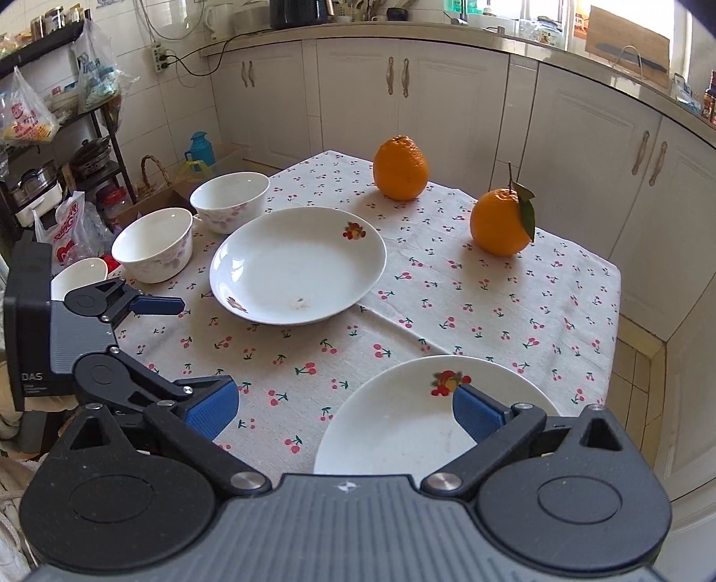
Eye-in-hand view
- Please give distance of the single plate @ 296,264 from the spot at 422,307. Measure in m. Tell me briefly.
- The spot at 422,307 lies at a distance from the single plate @ 296,264 of about 0.147 meters.
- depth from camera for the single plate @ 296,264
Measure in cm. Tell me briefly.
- The distance from the camera to the single plate @ 296,264 is 37.1 centimeters.
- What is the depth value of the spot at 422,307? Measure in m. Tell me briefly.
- In camera coordinates, the spot at 422,307 has a depth of 0.326 meters.
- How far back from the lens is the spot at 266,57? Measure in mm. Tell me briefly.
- The depth of the spot at 266,57 is 1166 millimeters.
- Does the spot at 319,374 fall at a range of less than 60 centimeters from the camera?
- Yes
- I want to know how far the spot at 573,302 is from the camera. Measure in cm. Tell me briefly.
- The estimated depth of the spot at 573,302 from the camera is 32.2 centimeters.
